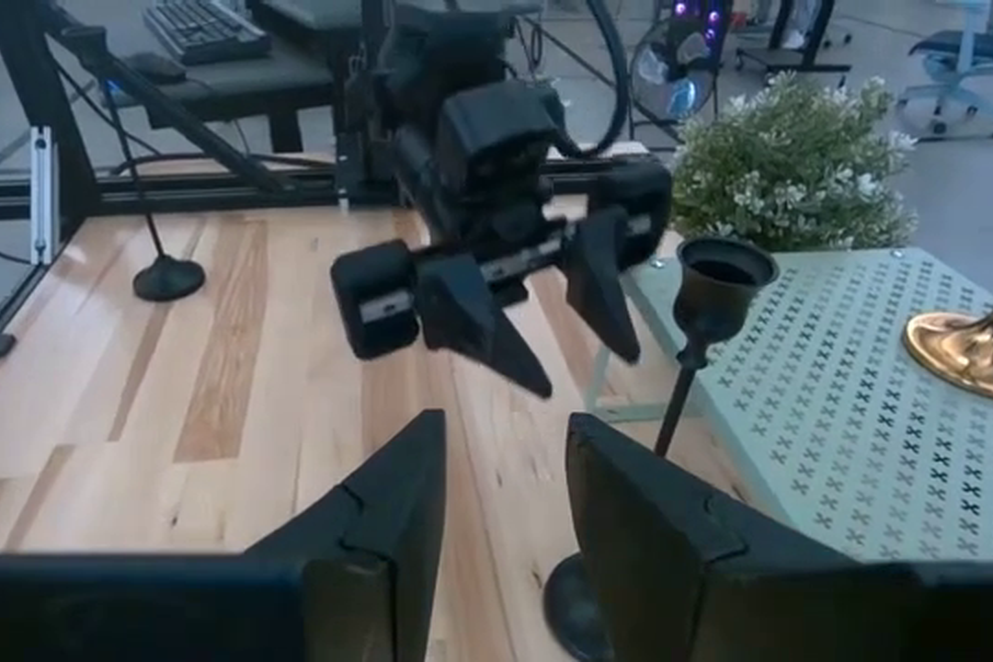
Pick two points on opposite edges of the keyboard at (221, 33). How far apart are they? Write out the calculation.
True size ≈ 19.4 cm
Edges: (153, 33), (265, 33)
Size in the image = 265 − 153 = 112 px
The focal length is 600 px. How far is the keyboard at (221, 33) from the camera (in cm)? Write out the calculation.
Depth = focal length × true size / size in the image = 600 × 19.4 / 112 = 103.9 cm
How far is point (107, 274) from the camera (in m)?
0.59
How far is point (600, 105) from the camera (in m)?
3.40
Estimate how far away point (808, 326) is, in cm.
32.8
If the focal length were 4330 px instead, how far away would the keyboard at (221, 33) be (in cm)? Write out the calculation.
Depth = focal length × true size / size in the image = 4330 × 19.4 / 112 = 750.0 cm
